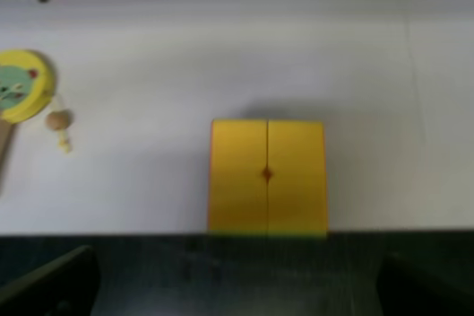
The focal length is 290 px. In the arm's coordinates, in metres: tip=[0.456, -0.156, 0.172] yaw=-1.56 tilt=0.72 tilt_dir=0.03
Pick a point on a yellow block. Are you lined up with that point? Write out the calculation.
Yellow block: at (266, 176)
Spot straight below the gripper: (242, 240)
Gap right in the image ≈ 0.009 m
Gap up in the image ≈ 0.028 m
Image right, in the arm's axes = (cos(yaw), sin(yaw)) = (cos(-1.56), sin(-1.56)) = (0.011, -1.000)
Image up, in the arm's axes = (-sin(yaw), cos(yaw)) = (1.000, 0.011)
Move = gap right · image right + gap up · image up = 0.009 · (0.011, -1.000) + 0.028 · (1.000, 0.011) = (0.028, -0.009) m
Goal = tip + move = (0.456, -0.156) + (0.028, -0.009) = (0.484, -0.165) m
Distance to move = √(0.028² + (-0.009)²) = 0.029 m
Lined up (within 0.02 m)? 0.029 ≥ 0.02, so no
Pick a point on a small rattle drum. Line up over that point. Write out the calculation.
Small rattle drum: at (3, 99)
Spot straight below the gripper: (242, 240)
Gap right in the image ≈ -0.154 m
Gap up in the image ≈ 0.086 m
Image right, in the arm's axes = (cos(yaw), sin(yaw)) = (cos(-1.56), sin(-1.56)) = (0.011, -1.000)
Image up, in the arm's axes = (-sin(yaw), cos(yaw)) = (1.000, 0.011)
Move = gap right · image right + gap up · image up = -0.154 · (0.011, -1.000) + 0.086 · (1.000, 0.011) = (0.084, 0.155) m
Goal = tip + move = (0.456, -0.156) + (0.084, 0.155) = (0.540, -0.001) m
Distance to move = √(0.084² + 0.155²) = 0.176 m
Lined up already (within 0.02 m)? 0.176 ≥ 0.02, so no
